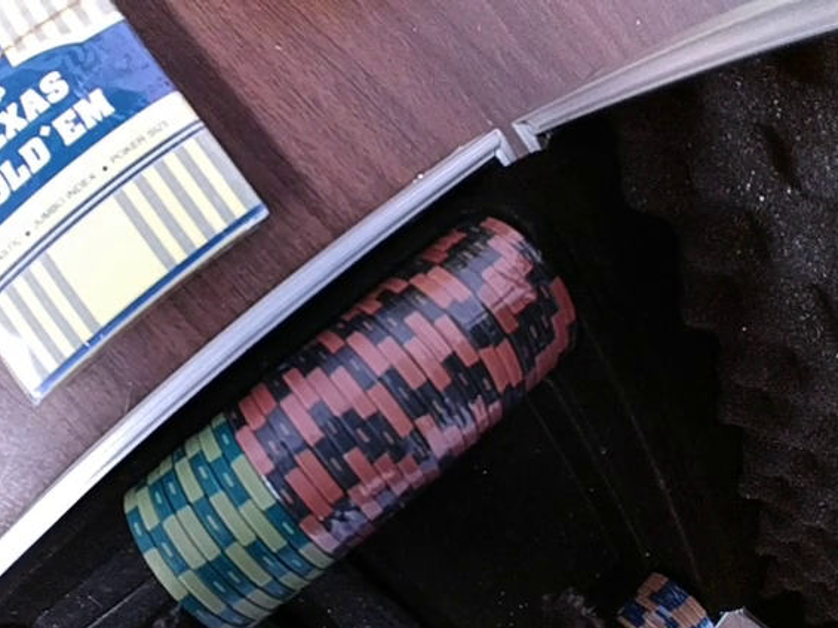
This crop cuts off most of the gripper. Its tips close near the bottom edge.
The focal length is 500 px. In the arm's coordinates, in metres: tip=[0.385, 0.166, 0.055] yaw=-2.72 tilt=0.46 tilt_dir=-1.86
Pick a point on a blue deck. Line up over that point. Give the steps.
Blue deck: at (67, 178)
Going straight down, the gripper lands at: (335, 549)
Error right in the image ≈ -0.058 m
Error up in the image ≈ 0.092 m
Image right, in the arm's axes = (cos(yaw), sin(yaw)) = (cos(-2.72), sin(-2.72)) = (-0.912, -0.409)
Image up, in the arm's axes = (-sin(yaw), cos(yaw)) = (0.409, -0.912)
Move = error right × image right + error up × image up = -0.058 × (-0.912, -0.409) + 0.092 × (0.409, -0.912) = (0.091, -0.060) m
Target = tip + move = (0.385, 0.166) + (0.091, -0.060) = (0.476, 0.106) m
Distance to move = √(0.091² + (-0.060)²) = 0.109 m
Lined up before the move (within 0.02 m)? 0.109 ≥ 0.02, so no
